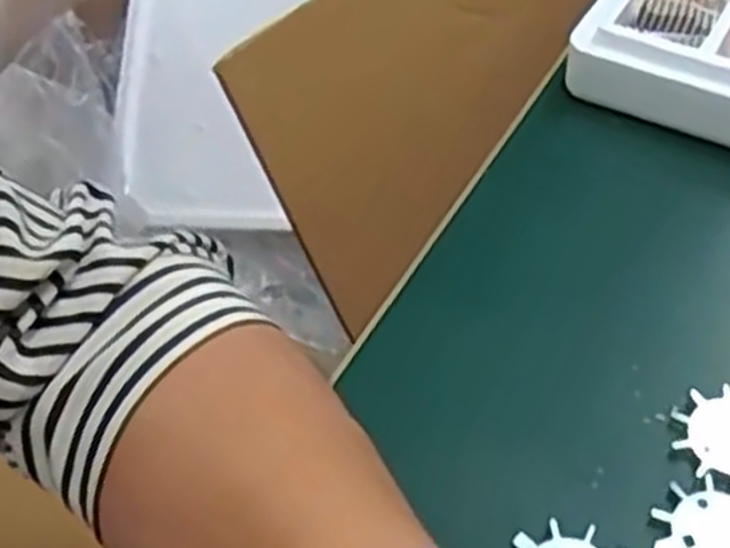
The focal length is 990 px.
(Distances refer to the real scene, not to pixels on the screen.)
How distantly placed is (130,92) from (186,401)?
0.582 metres

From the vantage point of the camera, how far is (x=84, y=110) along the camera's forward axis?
0.590m

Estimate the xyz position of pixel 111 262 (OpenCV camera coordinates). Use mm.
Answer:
(-81, -4, 330)

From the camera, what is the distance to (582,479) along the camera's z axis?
1.132 ft

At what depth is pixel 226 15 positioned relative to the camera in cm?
81.2

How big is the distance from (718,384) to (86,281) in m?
0.221

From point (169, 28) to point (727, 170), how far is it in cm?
52.5

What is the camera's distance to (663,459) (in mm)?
340

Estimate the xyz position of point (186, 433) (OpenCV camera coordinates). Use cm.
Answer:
(-4.9, 4.4, 28.4)

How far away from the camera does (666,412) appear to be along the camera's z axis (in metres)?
0.349

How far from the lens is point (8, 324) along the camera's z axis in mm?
314

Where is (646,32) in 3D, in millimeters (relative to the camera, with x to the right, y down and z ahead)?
(132, -113, 453)

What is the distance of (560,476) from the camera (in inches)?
13.80

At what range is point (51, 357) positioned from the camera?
315 mm

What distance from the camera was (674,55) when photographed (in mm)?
440

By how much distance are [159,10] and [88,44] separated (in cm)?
6.4
